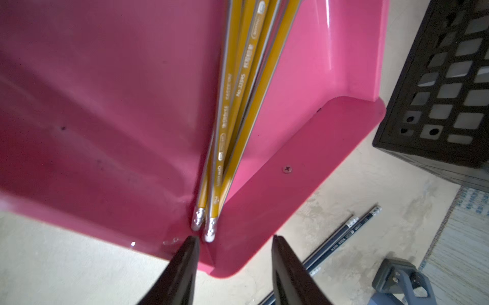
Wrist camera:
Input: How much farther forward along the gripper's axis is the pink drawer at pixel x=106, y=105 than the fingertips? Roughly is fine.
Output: Approx. 0.03 m.
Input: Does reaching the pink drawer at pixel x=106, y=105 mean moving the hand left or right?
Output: Hmm, left.
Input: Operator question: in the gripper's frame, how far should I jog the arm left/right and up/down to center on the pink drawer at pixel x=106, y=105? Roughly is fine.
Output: The gripper should go 0.07 m left and 0.07 m up.
